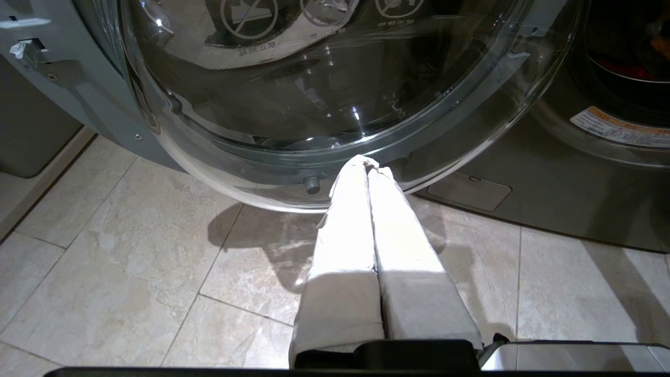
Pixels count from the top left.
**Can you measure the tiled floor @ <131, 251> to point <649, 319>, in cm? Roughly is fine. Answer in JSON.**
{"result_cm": 112}

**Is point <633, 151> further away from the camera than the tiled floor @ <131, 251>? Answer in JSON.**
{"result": false}

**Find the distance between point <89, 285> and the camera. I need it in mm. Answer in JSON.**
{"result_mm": 727}

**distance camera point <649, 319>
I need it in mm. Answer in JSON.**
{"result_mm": 703}

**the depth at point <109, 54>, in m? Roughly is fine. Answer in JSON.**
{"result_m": 0.28}

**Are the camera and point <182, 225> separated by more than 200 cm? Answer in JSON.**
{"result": false}

